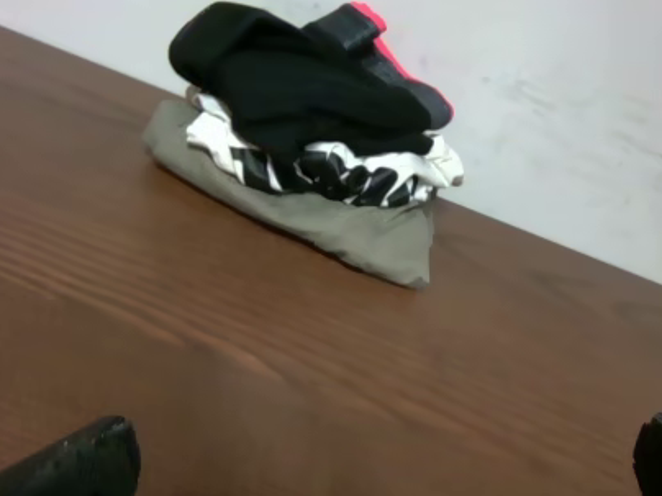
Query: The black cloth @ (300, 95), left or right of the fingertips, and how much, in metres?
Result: 0.071 metres left
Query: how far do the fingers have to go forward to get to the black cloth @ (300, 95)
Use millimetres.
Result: 361 millimetres
